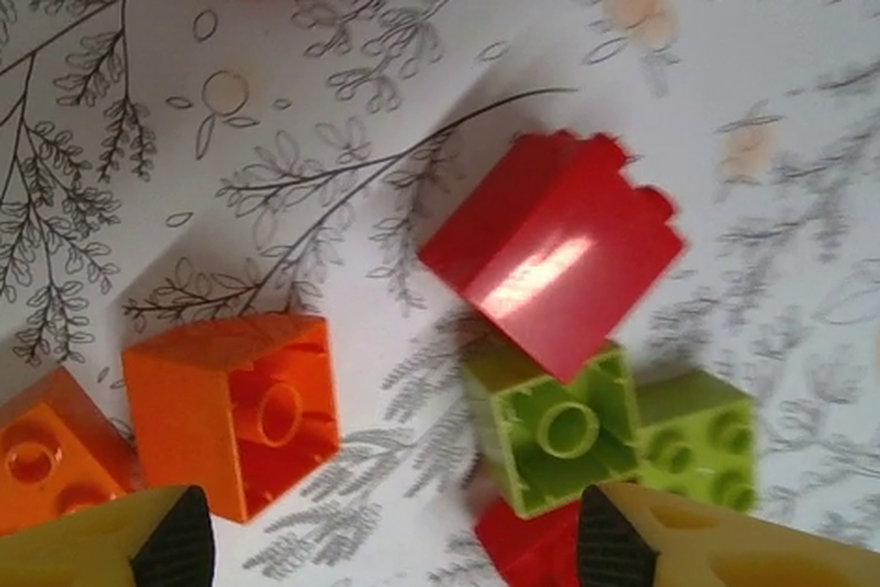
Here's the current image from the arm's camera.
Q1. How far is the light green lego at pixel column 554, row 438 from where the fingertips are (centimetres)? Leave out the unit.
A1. 7.9

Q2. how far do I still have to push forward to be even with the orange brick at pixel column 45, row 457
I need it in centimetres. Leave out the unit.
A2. 3.7

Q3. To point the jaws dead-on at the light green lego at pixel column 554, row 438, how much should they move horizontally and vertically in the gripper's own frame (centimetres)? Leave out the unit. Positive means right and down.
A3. [3.7, 3.7]

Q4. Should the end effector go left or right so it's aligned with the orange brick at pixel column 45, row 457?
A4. left

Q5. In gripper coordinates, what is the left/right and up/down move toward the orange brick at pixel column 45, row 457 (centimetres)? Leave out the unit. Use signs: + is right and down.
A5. [-6.6, 2.3]

